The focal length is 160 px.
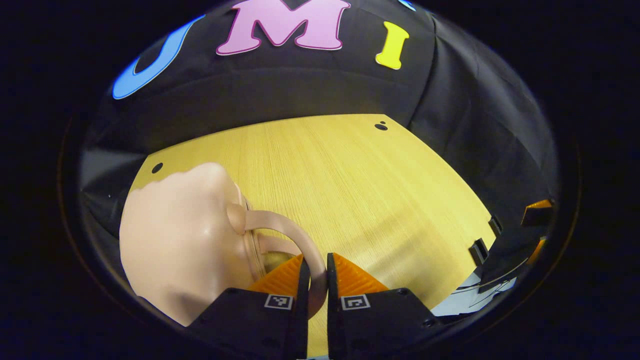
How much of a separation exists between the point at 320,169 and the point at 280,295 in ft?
1.134

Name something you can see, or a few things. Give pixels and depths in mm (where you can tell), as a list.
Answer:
- black cloth wall [475,124]
- small glossy peach hard-shell suitcase [180,244]
- pale wood-grain tabletop [360,189]: 360 mm

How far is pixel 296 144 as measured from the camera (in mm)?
454

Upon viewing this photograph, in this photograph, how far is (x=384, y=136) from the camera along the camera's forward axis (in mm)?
542

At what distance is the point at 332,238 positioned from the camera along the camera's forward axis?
0.269 metres

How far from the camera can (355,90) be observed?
0.518m

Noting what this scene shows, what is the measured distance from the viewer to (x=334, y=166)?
406mm

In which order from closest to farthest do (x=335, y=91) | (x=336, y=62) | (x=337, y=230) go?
1. (x=337, y=230)
2. (x=336, y=62)
3. (x=335, y=91)

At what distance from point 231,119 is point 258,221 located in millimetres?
476

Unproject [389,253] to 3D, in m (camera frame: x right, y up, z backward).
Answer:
(0.120, -0.145, -0.252)

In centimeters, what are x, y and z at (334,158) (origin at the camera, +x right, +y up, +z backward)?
(3.0, 7.6, -42.9)

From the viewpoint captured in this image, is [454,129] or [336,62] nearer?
[336,62]

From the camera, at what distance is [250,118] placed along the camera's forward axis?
1.552 feet

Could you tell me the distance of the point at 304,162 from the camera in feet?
1.336

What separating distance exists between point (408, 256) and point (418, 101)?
0.850 metres

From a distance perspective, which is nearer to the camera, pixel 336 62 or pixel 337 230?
pixel 337 230

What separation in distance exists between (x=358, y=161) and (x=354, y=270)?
35.9cm

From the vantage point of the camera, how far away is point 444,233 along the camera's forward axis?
0.281 m
